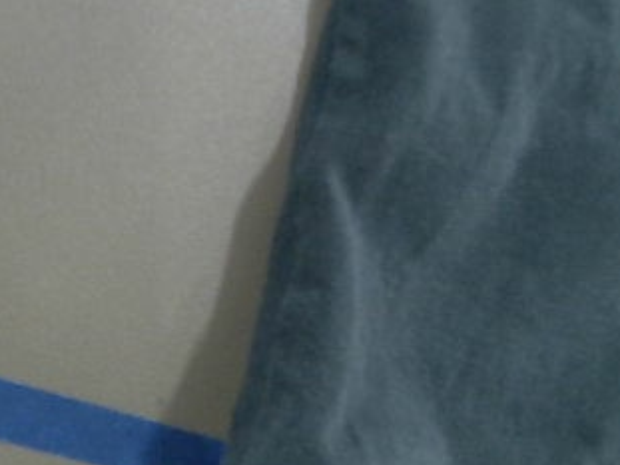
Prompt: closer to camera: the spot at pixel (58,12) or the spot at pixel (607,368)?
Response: the spot at pixel (58,12)

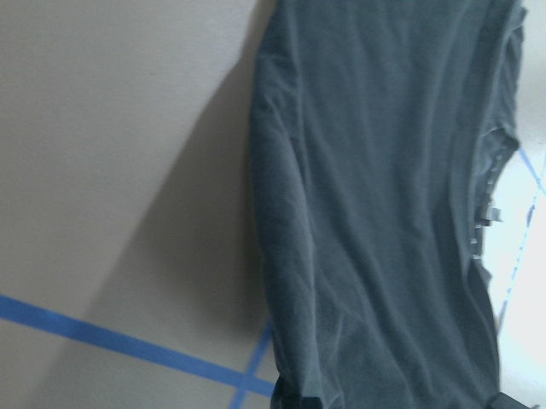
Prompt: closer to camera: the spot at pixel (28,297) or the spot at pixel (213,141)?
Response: the spot at pixel (28,297)

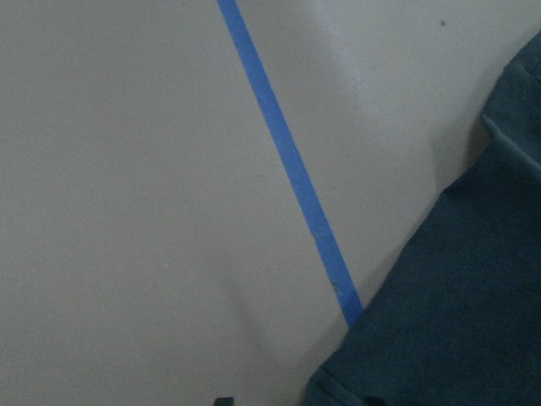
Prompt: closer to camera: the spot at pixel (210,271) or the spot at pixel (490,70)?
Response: the spot at pixel (210,271)

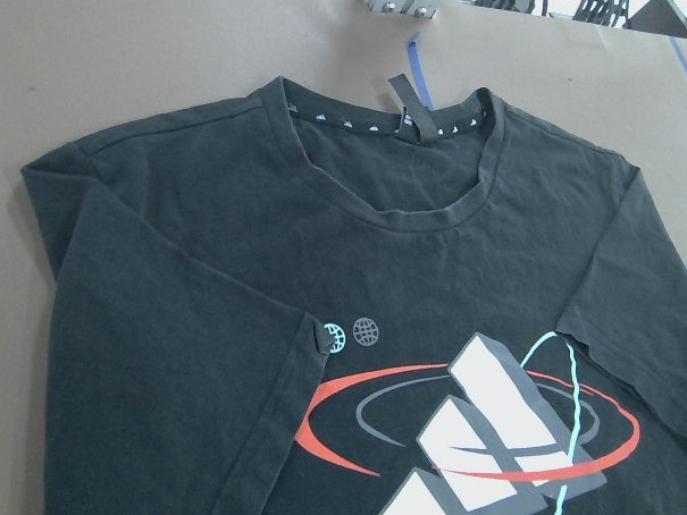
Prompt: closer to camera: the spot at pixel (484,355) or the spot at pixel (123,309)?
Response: the spot at pixel (123,309)

